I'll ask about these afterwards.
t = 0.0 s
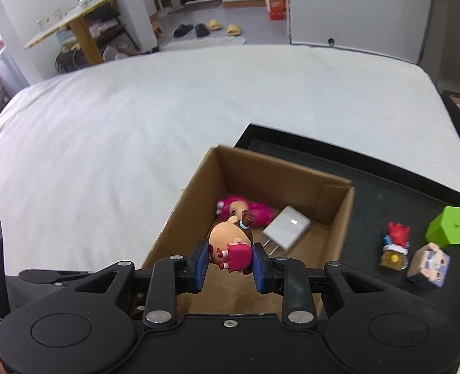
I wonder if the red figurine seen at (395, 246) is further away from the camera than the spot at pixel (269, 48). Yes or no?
No.
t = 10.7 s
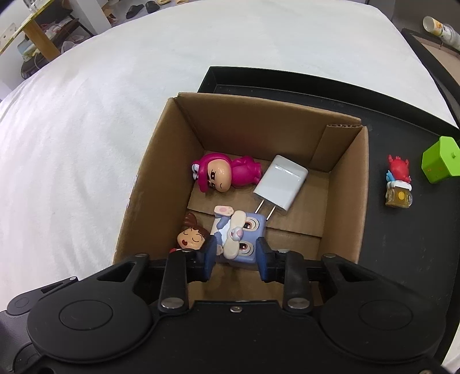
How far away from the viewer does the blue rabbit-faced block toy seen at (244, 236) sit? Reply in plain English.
Roughly 17.6 cm.
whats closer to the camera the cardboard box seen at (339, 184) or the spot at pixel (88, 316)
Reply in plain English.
Closer: the spot at pixel (88, 316)
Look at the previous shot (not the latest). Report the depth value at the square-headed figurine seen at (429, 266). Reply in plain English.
20.4 cm.
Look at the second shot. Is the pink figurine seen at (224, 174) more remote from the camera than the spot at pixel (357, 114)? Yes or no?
No.
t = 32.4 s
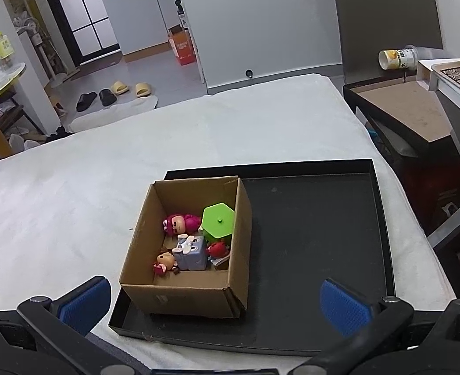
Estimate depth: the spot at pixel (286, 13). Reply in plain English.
The depth is 167.9 cm.
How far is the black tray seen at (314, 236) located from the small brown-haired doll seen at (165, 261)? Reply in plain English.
Somewhere around 25.2 cm.
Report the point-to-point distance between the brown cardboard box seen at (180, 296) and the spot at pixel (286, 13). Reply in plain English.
It's about 175.2 cm.
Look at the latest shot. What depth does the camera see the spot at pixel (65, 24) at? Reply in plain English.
294.7 cm, roughly.
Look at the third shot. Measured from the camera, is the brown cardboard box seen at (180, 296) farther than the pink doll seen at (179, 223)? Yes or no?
No.
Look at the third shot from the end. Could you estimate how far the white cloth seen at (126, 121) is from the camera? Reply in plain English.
That's 49.8 cm.
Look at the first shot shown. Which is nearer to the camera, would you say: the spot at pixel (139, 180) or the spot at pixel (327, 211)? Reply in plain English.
The spot at pixel (327, 211), I think.
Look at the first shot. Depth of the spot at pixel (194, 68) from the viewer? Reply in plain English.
58.3 cm from the camera.
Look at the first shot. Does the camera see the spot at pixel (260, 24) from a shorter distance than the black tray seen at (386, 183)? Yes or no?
No.
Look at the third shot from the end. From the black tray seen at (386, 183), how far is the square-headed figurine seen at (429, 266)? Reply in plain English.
Straight line: 14.7 cm.
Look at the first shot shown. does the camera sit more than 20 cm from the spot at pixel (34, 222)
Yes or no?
Yes.
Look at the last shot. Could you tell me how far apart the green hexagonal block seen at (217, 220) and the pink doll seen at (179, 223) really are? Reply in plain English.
approx 9.1 cm
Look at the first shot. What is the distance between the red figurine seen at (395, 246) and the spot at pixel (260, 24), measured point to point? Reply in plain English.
Roughly 215.2 cm in a straight line.
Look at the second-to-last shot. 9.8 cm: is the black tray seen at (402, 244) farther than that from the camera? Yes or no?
Yes.
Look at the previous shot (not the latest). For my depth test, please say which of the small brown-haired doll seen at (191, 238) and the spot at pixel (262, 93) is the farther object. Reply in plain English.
Farther: the spot at pixel (262, 93)
